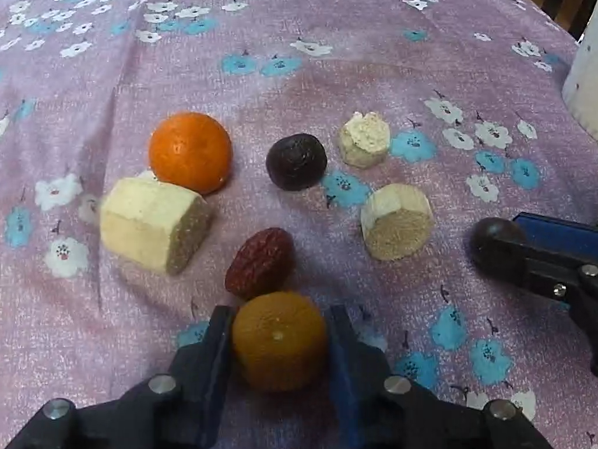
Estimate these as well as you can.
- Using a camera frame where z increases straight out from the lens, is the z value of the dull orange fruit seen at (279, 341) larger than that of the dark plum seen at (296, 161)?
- No.
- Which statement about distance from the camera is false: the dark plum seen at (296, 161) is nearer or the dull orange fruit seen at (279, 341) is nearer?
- The dark plum is nearer.
